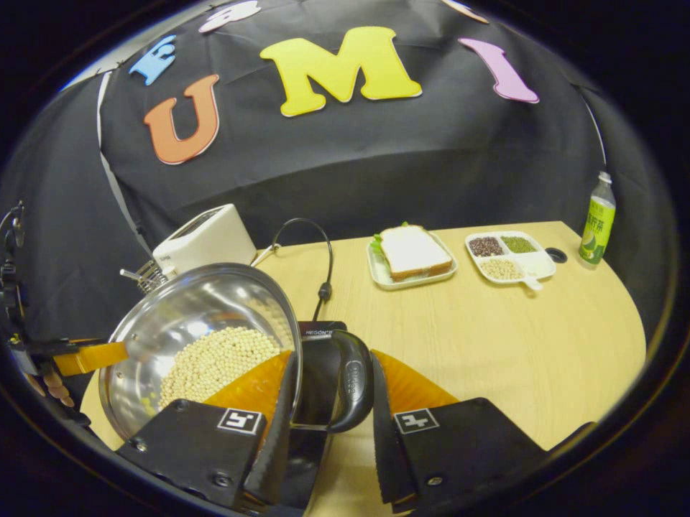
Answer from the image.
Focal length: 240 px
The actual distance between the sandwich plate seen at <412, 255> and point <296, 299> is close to 8.7 in.
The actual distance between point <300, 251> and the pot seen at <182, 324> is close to 13.9 in.
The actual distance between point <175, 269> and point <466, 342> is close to 19.2 in.
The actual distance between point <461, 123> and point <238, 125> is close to 22.9 in.
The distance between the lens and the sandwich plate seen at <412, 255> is 15.3 in.
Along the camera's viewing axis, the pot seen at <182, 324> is 9.1 in out.
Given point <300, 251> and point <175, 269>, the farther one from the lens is point <300, 251>.
